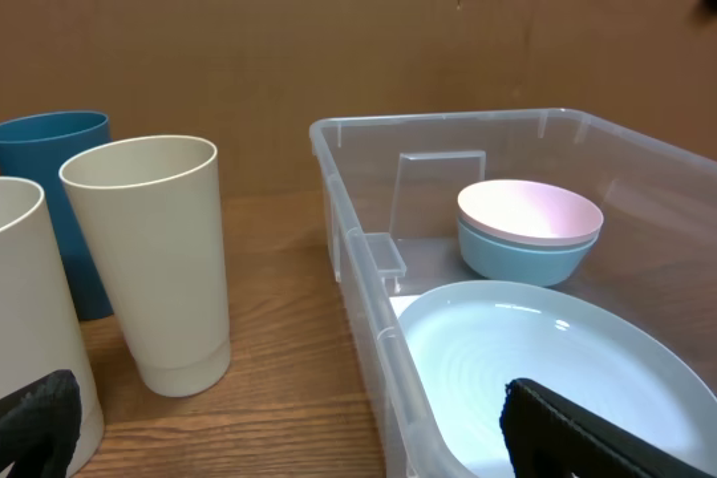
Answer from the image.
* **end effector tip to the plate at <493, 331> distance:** 10.9 in
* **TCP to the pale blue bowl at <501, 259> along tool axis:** 10.1 in
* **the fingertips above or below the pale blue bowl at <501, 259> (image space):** below
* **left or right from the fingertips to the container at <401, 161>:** right
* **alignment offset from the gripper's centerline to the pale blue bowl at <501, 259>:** 7.0 in to the right, 4.2 in down
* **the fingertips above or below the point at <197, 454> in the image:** above
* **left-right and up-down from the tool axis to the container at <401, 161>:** 4.3 in to the right, 2.0 in down
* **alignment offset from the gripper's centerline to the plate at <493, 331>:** 5.9 in to the right, 5.2 in down
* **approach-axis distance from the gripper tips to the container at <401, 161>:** 14.3 in
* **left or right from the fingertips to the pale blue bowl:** right
